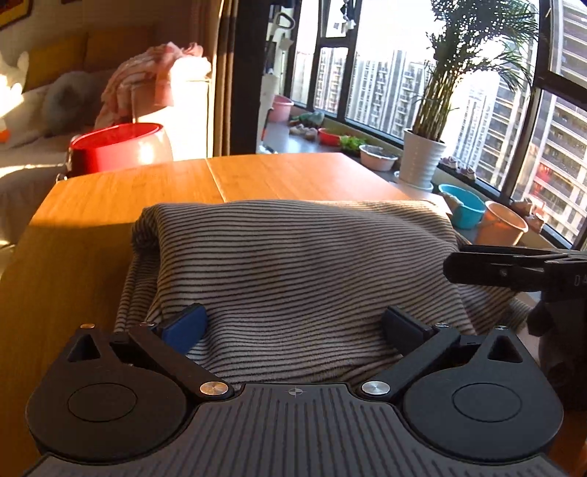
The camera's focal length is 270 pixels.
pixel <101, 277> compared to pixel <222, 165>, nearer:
pixel <101, 277>
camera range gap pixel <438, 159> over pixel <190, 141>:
0.903 meters
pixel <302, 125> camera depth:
3.072 meters
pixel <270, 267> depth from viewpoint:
0.156 meters
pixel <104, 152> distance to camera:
0.382 meters
